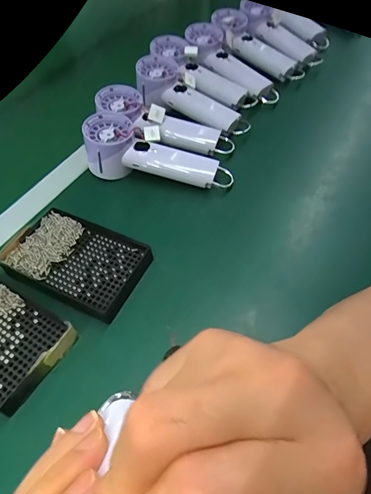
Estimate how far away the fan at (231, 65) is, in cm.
57.0
